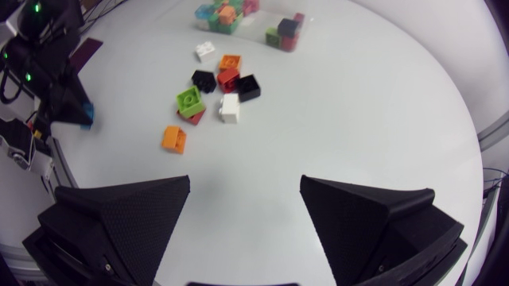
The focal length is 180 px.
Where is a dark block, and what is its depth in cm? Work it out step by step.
Position in the image: (248, 87)
Edges: (238, 90), (258, 85)
Apparent size = sqrt((258 - 238)^2 + (90 - 85)^2) = 21 px
Physical size ≈ 3.1 cm
Distance from the camera = focal length * physical size / apparent size = 180 * 3.1 / 21 = 26.6 cm
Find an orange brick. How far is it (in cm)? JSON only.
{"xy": [173, 139], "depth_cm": 22.8}
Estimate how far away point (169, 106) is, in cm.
28.5
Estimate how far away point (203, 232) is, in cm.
20.9
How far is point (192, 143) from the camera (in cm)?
25.8
